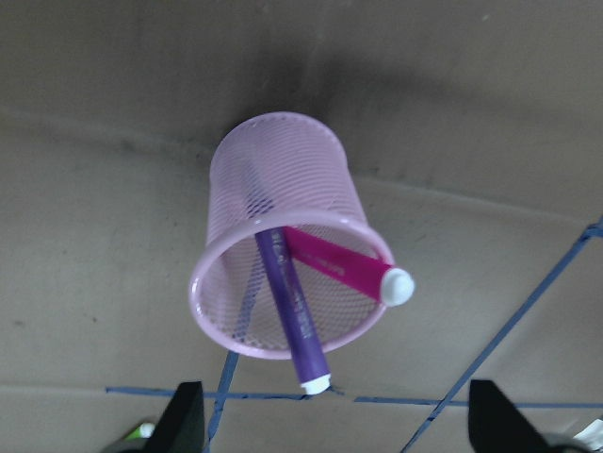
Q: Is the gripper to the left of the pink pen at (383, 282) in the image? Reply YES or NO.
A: YES.
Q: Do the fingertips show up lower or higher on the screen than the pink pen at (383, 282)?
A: The fingertips are lower in the image.
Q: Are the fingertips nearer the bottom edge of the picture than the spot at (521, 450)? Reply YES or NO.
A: NO.
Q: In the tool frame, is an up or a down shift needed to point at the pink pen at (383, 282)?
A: It's up.
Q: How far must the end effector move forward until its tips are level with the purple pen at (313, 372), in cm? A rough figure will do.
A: 3 cm ahead.
